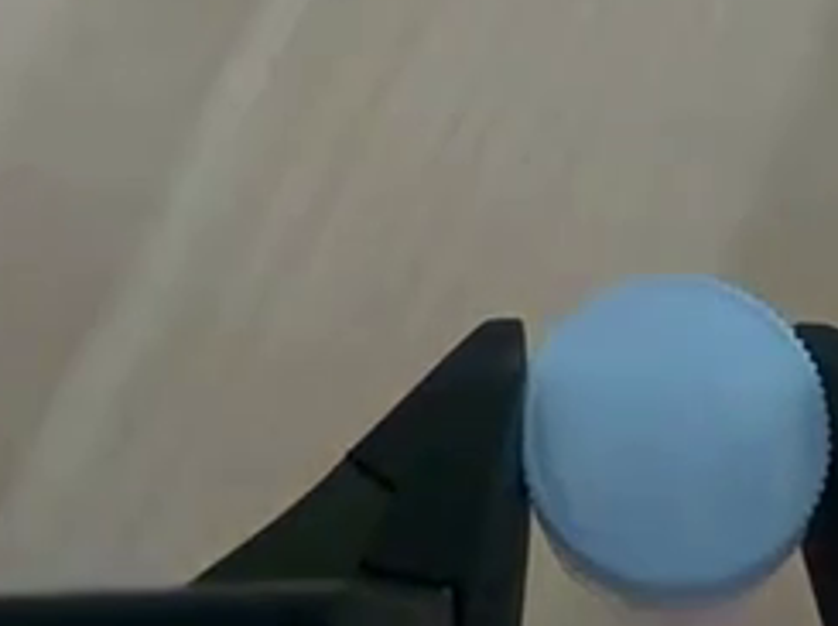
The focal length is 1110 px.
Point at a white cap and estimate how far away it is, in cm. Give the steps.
Pixel: (675, 446)
Edges: (675, 278), (675, 603)
Span in the image = 603 - 278 = 325 px
Physical span ≈ 2.7 cm
Depth = focal length · physical span / span in the image = 1110 · 2.7 / 325 = 9.2 cm
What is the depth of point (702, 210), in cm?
19.5
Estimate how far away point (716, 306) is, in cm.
9.8
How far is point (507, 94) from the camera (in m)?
0.19
